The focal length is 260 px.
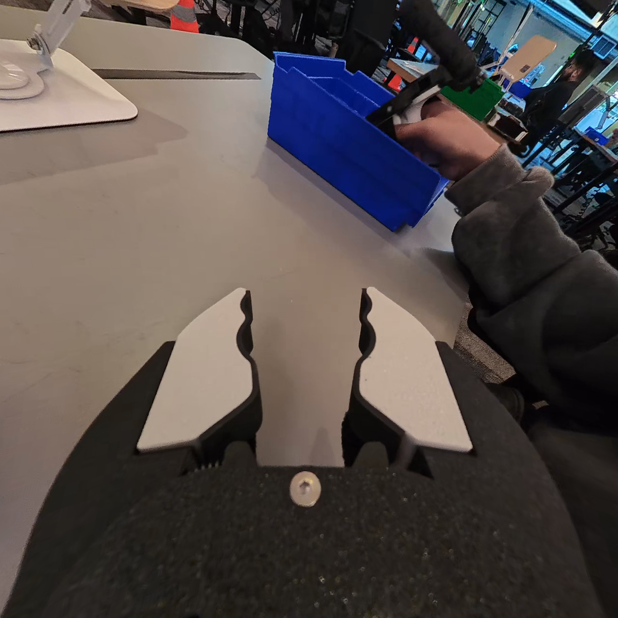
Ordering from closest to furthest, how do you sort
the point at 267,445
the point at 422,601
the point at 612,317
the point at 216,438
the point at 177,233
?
the point at 422,601 → the point at 216,438 → the point at 267,445 → the point at 177,233 → the point at 612,317

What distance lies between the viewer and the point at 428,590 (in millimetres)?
38

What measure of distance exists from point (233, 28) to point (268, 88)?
3250 mm

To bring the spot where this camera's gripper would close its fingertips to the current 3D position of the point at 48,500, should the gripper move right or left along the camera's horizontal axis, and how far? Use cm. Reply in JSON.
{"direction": "left", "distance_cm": 5.0}

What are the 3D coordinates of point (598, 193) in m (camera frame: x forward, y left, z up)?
(3.429, -3.829, 1.522)

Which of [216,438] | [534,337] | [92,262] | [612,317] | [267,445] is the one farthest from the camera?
[534,337]

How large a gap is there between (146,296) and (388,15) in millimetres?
2658

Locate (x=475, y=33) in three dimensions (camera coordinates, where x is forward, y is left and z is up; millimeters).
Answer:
(3776, -2421, 4015)

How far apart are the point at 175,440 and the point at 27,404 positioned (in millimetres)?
160

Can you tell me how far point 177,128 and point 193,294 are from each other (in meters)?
0.27

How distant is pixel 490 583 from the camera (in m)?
0.04

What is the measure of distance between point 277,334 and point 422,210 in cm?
27.4

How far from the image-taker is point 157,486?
2.09 inches

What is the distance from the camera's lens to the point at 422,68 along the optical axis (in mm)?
1572

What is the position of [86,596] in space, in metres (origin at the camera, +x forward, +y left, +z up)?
(0.038, 0.032, -0.042)

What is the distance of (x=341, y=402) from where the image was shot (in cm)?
22.1

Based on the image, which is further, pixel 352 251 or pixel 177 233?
pixel 352 251

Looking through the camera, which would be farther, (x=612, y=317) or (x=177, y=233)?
(x=612, y=317)

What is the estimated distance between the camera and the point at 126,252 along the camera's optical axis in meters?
0.22

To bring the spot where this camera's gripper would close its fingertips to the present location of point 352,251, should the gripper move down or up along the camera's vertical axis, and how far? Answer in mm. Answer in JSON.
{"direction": "up", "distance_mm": 67}

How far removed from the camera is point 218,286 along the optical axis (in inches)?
9.42

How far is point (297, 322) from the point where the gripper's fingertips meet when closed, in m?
0.11

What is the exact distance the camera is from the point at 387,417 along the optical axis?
0.216 ft

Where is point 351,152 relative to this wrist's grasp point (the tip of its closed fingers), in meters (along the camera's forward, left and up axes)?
(0.222, -0.061, 0.211)

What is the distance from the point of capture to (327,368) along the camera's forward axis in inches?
9.23

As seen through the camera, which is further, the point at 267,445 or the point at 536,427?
the point at 536,427

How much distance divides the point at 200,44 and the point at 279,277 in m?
0.61
